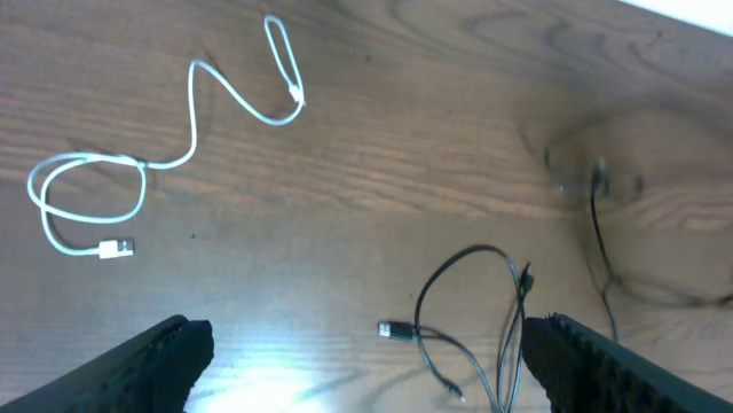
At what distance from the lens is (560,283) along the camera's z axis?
507mm

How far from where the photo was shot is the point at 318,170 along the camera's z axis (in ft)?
1.34

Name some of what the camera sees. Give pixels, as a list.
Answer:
- white cable (190, 121)

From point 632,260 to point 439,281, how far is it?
32.9 centimetres

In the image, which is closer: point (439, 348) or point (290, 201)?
point (290, 201)

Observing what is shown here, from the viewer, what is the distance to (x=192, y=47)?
37.4 centimetres

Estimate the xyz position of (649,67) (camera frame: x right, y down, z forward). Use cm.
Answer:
(45.0, -22.4, 59.0)

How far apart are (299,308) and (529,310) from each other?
302 millimetres

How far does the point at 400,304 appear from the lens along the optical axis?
1.413 feet

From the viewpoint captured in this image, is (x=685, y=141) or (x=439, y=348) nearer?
(x=439, y=348)

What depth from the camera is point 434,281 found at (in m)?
0.45

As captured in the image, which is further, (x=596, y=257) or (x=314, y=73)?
(x=596, y=257)

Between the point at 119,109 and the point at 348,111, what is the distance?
0.743ft

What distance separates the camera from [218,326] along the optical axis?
0.37 meters

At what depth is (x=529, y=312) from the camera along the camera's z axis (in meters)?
0.49

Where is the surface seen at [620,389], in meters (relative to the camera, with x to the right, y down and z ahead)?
(0.045, 0.032, 0.065)

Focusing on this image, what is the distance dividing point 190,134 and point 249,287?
164mm

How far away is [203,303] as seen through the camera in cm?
36.5
